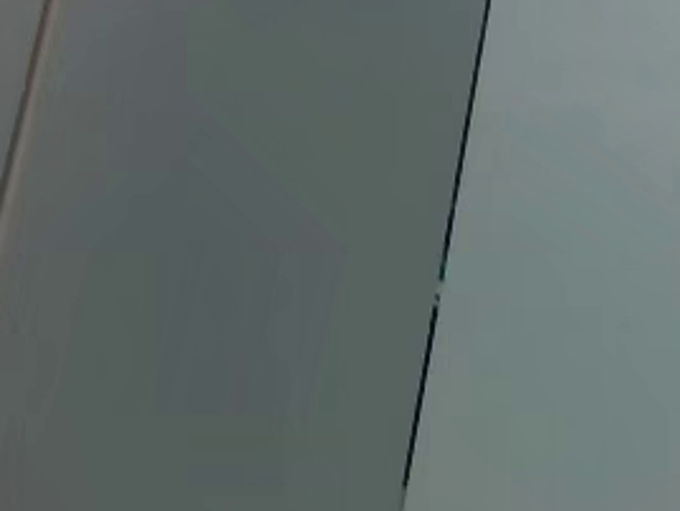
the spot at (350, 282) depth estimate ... 0.870 meters.
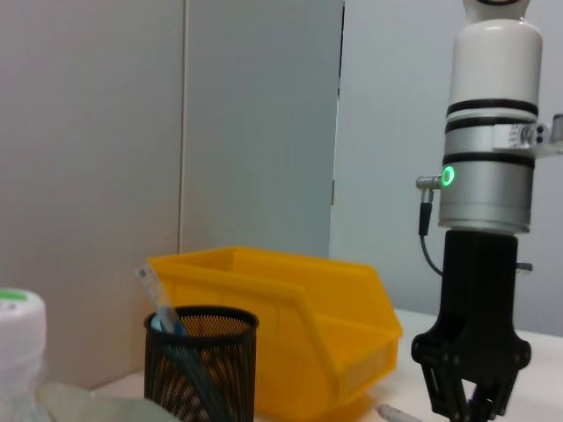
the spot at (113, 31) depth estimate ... 0.507 meters.
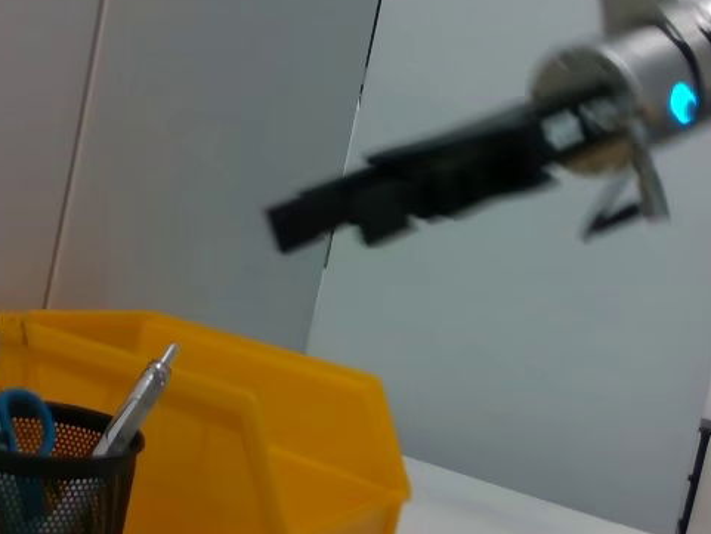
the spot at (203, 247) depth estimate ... 0.724 meters.
